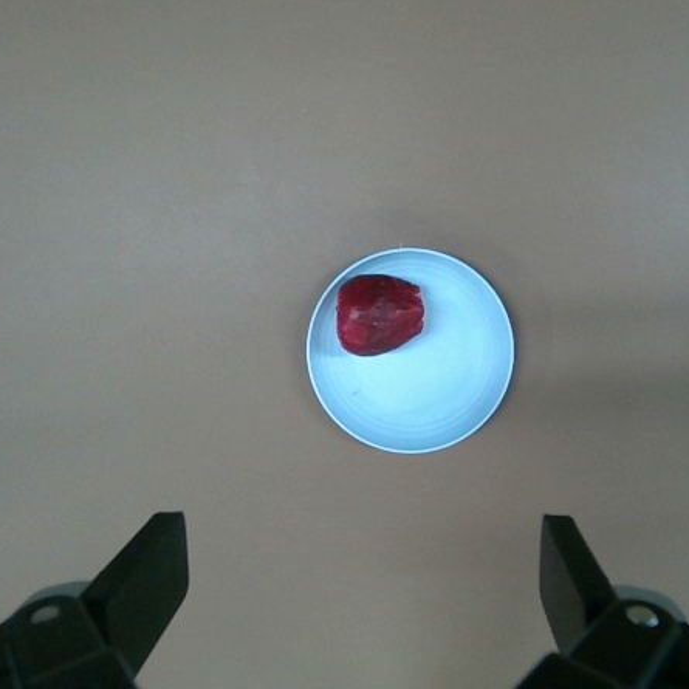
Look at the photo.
Input: At the same range, which of the maroon apple or the blue plate at column 415, row 398 would return more points to a depth camera?
Output: the blue plate
Input: If the blue plate at column 415, row 398 and the maroon apple were each laid flat in a case, which would need the longer case, the maroon apple or the blue plate at column 415, row 398?
Output: the blue plate
